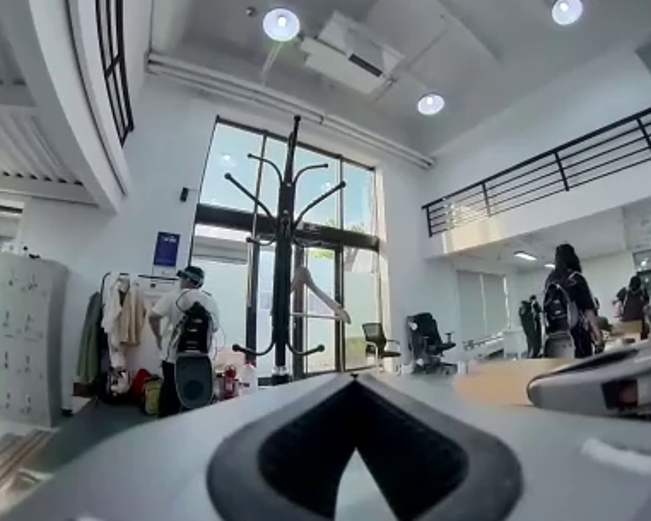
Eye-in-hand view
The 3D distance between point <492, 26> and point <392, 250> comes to 4.90 meters.
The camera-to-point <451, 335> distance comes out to 4.77 meters.
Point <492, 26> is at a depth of 3.08 meters.
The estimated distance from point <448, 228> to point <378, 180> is 1.87 meters.
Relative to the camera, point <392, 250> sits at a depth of 5.13 meters.
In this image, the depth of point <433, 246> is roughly 5.32 meters.
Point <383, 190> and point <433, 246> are 1.65 meters apart.
